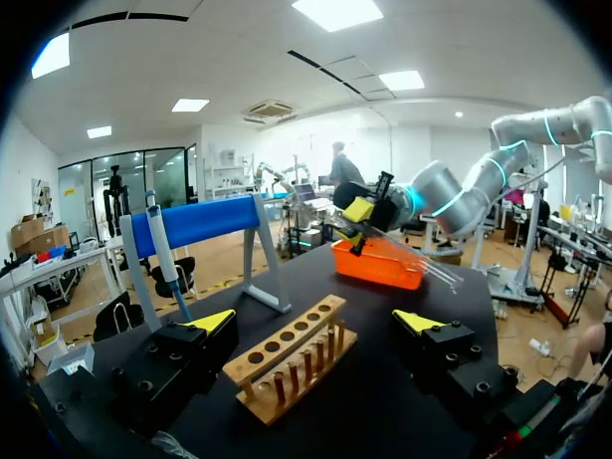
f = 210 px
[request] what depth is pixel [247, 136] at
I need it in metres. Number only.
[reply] 4.988
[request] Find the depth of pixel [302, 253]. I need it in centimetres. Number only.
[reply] 282.7
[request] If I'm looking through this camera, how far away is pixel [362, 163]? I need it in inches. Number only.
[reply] 213.8
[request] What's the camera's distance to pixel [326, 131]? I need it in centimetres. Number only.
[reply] 584.7
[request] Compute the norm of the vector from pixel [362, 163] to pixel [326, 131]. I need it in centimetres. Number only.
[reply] 151.8
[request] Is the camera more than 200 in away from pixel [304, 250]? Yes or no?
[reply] no
